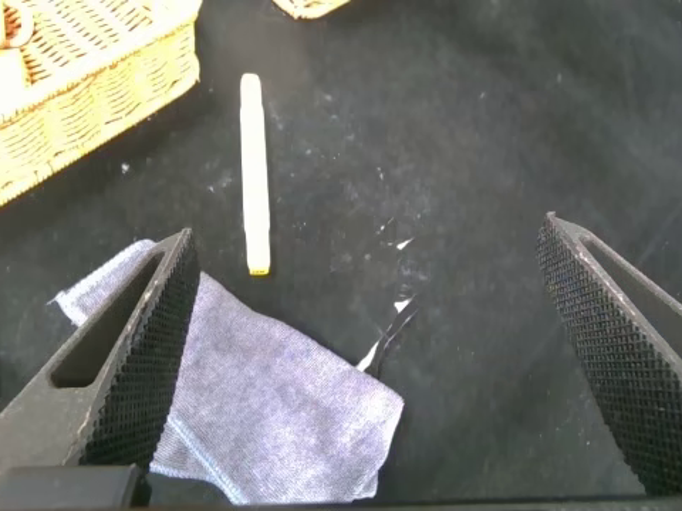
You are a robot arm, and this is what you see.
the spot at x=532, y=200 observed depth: 37.5 centimeters
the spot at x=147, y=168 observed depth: 30.2 centimeters
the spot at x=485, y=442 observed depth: 29.0 centimeters
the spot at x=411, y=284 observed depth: 32.0 centimeters
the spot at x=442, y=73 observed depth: 40.4 centimeters
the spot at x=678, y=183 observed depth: 42.7 centimeters
